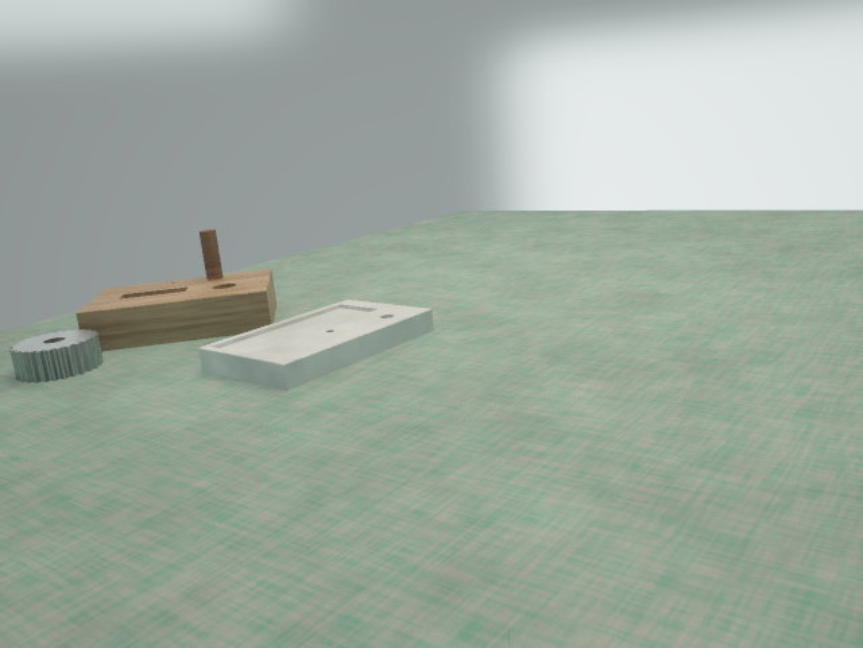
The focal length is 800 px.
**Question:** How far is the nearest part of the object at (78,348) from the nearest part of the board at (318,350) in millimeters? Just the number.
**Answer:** 92

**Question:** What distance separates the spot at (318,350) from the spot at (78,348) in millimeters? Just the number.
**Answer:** 188

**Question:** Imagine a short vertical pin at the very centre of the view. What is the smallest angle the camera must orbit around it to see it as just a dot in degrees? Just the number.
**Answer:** 75

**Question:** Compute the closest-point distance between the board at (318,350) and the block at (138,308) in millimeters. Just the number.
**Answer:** 39

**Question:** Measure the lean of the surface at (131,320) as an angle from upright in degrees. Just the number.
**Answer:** 0

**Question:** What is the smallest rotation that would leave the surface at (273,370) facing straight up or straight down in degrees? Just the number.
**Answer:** 89

